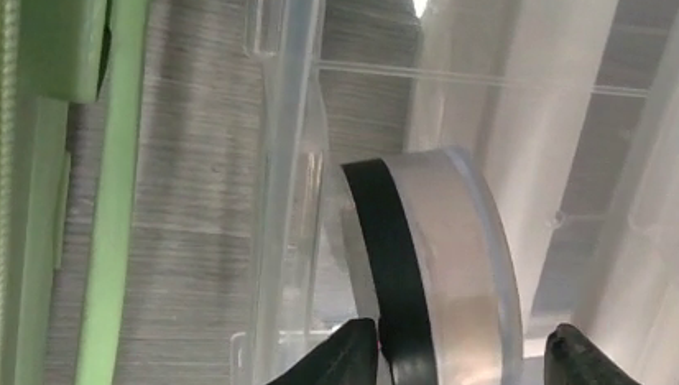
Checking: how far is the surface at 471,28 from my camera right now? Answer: around 249 millimeters
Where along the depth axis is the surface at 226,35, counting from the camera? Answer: around 236 millimeters
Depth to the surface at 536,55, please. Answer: around 257 millimeters
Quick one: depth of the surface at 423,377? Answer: around 142 millimeters
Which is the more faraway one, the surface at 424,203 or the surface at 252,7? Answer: the surface at 252,7
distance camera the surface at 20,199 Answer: around 146 millimeters
